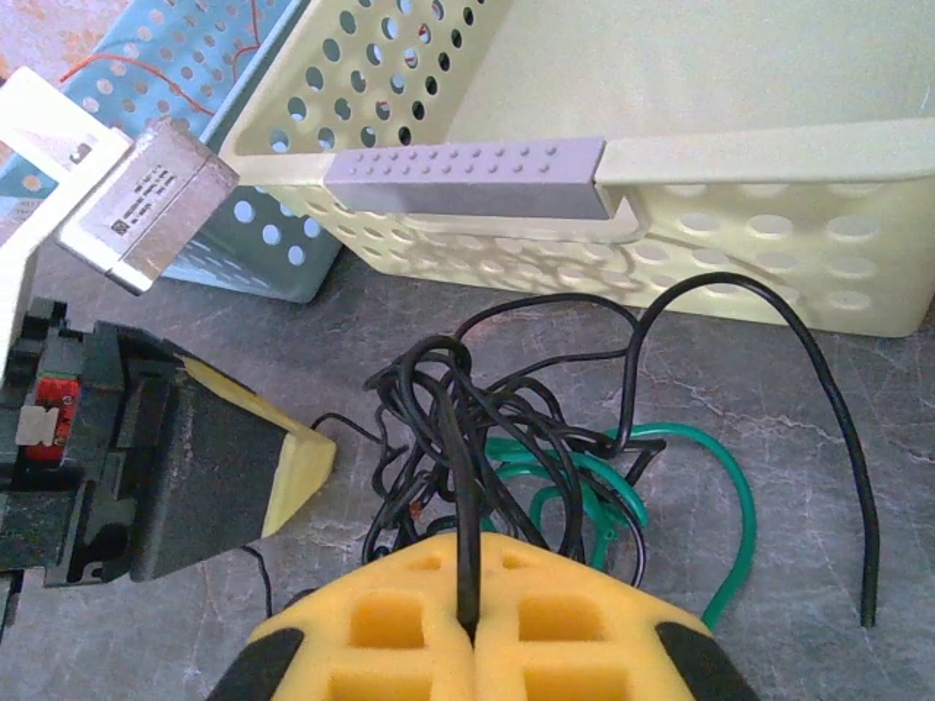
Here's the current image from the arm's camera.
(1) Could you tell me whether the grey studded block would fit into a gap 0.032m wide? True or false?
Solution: true
